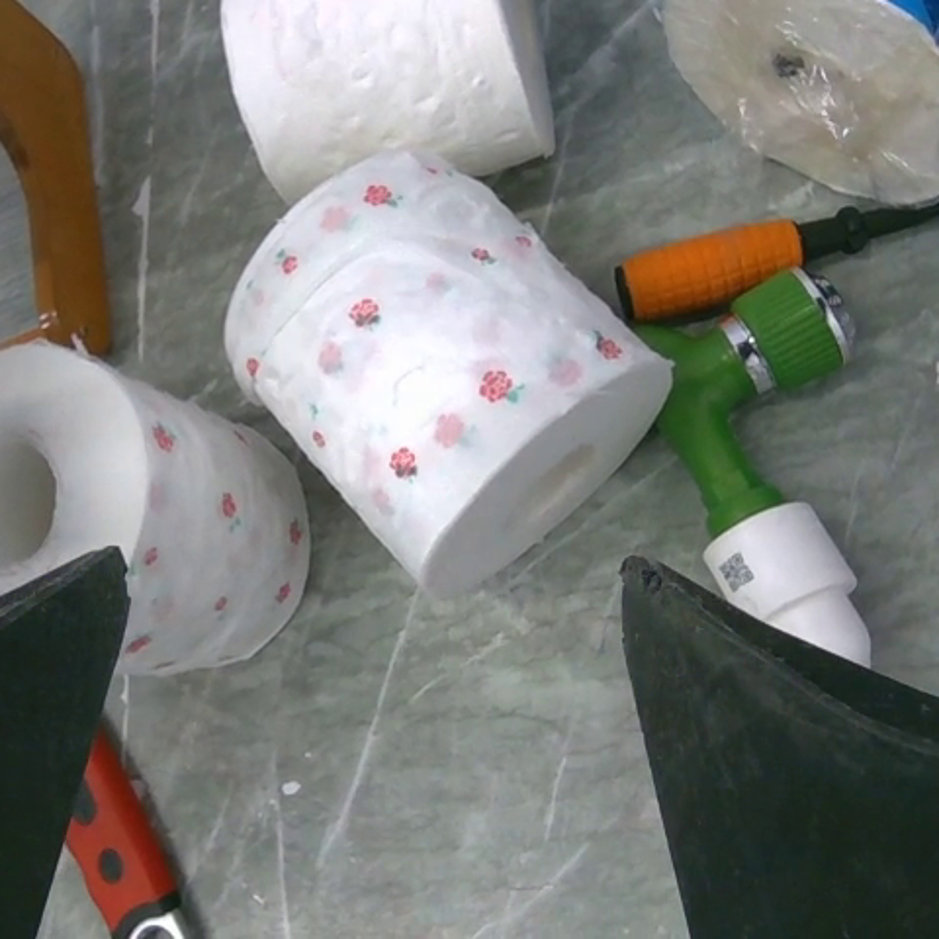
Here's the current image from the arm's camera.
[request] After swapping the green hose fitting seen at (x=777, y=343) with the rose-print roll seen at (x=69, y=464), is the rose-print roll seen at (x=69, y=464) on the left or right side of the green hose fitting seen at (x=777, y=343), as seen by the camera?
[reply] Right
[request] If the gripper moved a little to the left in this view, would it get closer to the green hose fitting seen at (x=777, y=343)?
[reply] No
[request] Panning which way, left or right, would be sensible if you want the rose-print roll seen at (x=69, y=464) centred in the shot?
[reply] Left
